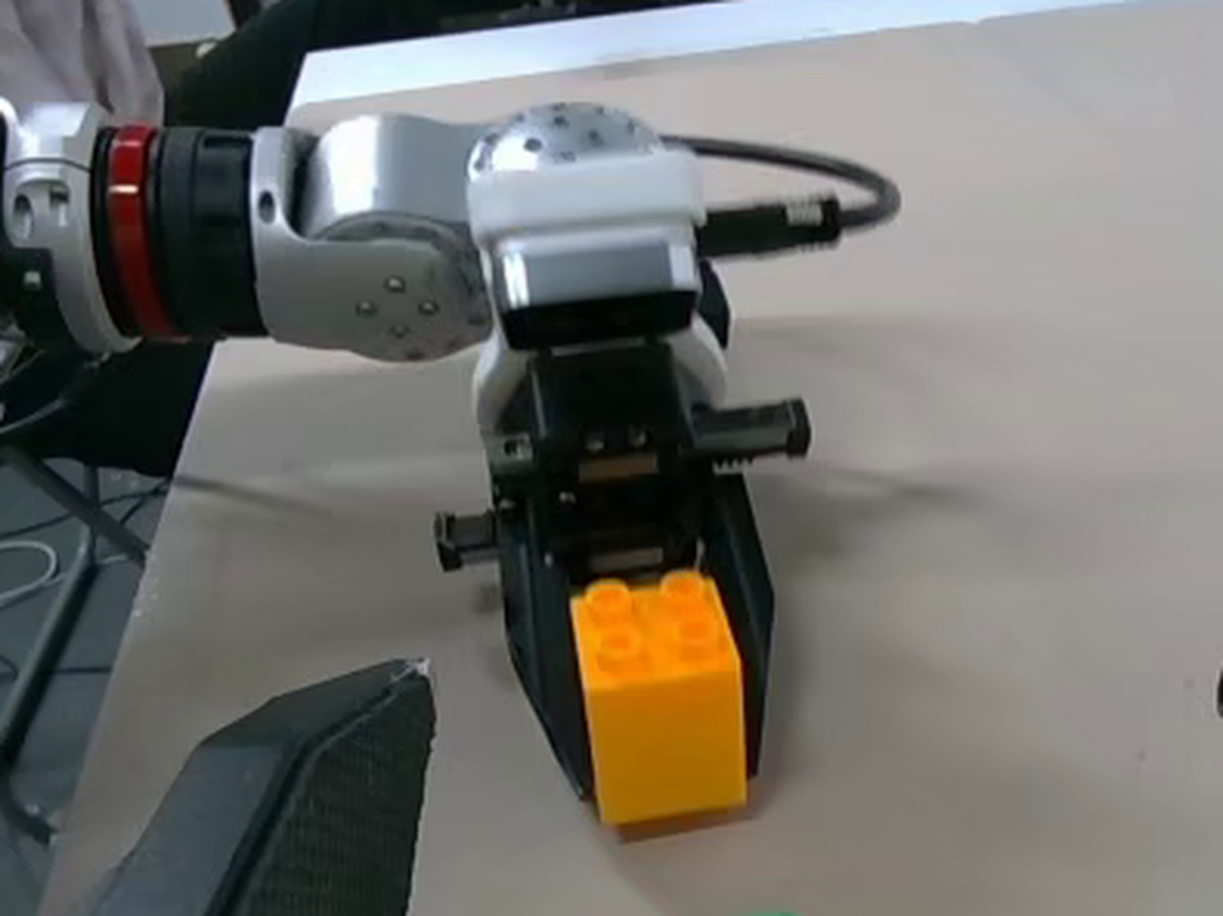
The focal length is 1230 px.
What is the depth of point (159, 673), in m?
0.340
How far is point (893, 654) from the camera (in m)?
0.320
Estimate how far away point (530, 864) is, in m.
0.277
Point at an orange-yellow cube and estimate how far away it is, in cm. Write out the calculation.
Pixel: (654, 648)
Opposite edges: (649, 586), (680, 816)
Apparent size = sqrt((680 - 649)^2 + (816 - 586)^2) = 232 px
Actual size ≈ 5.2 cm
Depth = focal length * actual size / apparent size = 1230 * 5.2 / 232 = 27.6 cm
